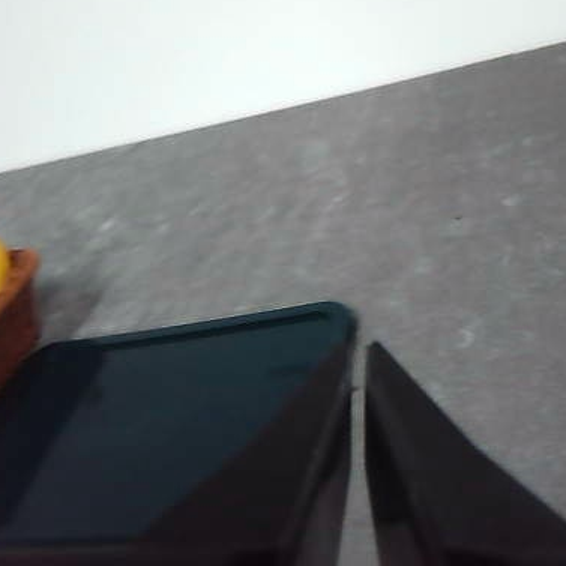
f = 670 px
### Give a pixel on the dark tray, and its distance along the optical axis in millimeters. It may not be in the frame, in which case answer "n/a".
(x=132, y=424), 426 millimeters

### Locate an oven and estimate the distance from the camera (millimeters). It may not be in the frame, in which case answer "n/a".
n/a

